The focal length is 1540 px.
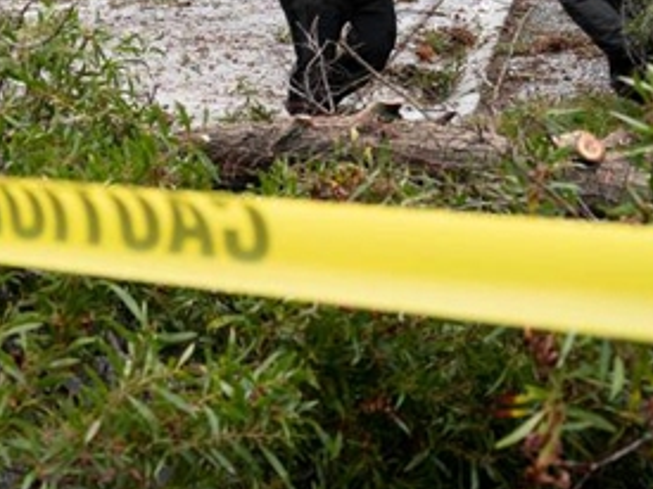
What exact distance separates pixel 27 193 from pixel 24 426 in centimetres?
64

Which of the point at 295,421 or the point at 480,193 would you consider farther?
the point at 480,193

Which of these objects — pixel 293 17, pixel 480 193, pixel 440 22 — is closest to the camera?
pixel 480 193

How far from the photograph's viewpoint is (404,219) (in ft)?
7.71

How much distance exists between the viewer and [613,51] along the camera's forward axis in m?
7.49

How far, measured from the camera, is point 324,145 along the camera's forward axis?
446 cm

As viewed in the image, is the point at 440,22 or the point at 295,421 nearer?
the point at 295,421

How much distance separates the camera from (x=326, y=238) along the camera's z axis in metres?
2.40

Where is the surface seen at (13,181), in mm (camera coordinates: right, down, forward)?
(-551, -109, 2664)

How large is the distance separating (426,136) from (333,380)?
3.78 ft

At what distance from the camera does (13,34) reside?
439 centimetres

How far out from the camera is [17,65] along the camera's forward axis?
421 centimetres

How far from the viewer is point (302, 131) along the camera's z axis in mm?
4485

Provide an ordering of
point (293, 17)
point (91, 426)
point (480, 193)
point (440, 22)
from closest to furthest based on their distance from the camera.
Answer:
point (91, 426) < point (480, 193) < point (293, 17) < point (440, 22)

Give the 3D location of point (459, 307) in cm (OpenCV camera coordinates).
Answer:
(19, 9, 223)

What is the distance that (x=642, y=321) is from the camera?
214cm

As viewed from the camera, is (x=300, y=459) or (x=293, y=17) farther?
(x=293, y=17)

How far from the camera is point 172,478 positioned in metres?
3.23

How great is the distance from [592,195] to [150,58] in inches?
233

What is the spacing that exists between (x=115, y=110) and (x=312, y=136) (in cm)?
63

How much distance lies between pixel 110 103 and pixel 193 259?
1.78m

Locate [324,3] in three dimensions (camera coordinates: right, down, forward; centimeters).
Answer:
(-1, -103, 658)

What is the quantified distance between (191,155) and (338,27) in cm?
278
